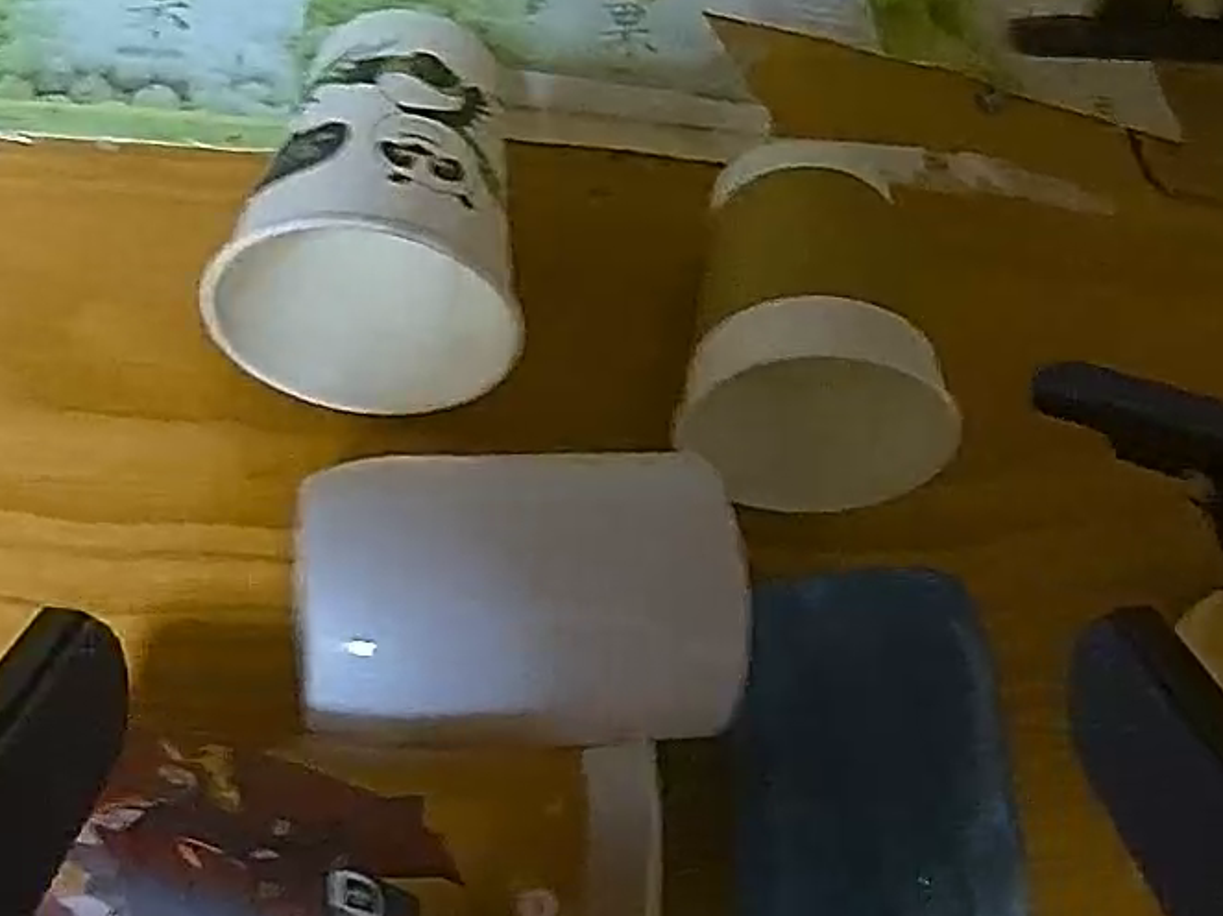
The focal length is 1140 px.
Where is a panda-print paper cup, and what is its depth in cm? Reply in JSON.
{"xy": [383, 216], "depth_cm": 23.6}
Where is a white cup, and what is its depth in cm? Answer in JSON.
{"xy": [521, 623], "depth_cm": 21.8}
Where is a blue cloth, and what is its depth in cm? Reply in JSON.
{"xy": [882, 789], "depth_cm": 22.1}
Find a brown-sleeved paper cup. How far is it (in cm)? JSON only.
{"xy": [817, 337], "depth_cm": 26.1}
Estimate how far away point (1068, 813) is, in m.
0.287
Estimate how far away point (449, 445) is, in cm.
29.1
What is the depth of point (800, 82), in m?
0.395
